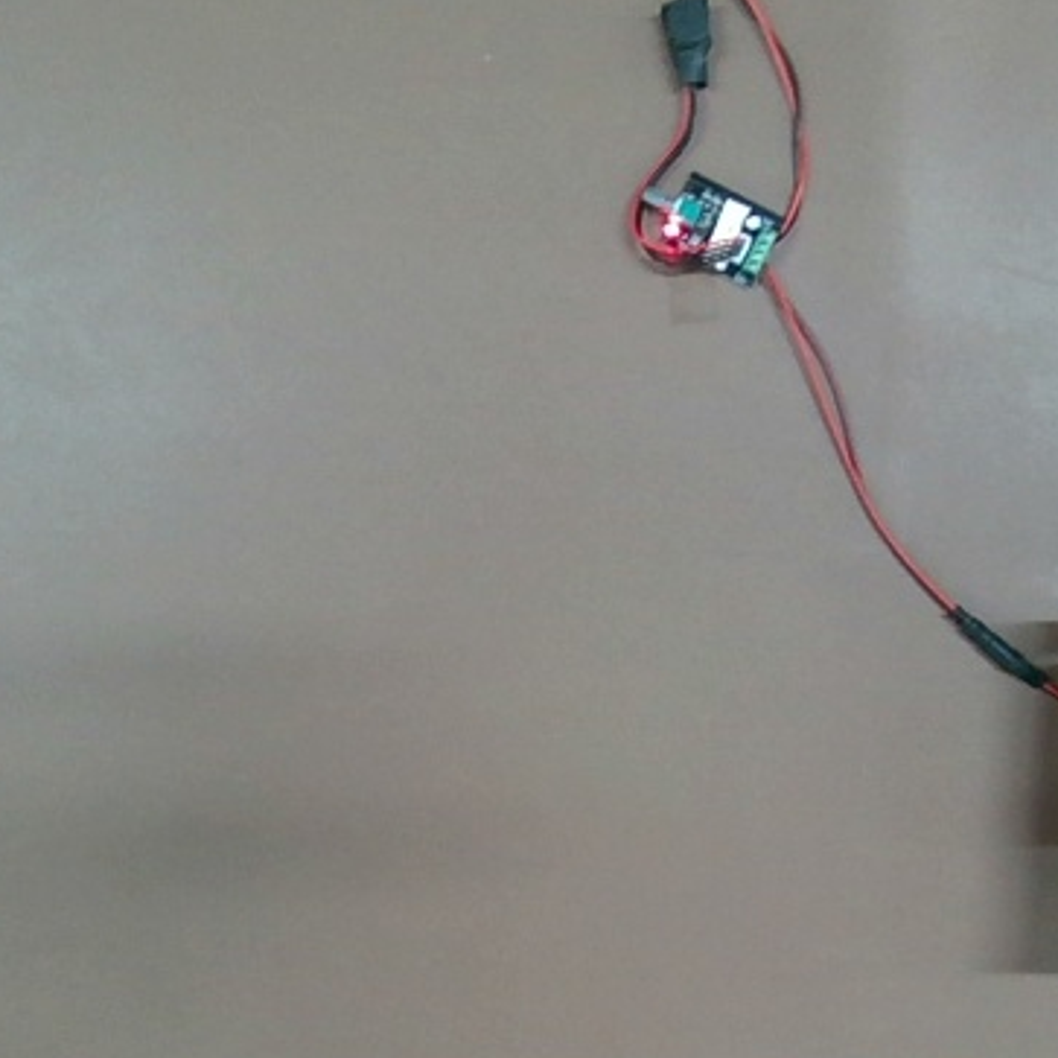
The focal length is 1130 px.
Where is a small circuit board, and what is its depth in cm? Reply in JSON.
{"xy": [718, 231], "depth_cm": 52.2}
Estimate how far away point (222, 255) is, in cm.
53.6
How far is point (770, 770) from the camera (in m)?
0.582
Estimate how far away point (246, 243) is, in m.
0.535
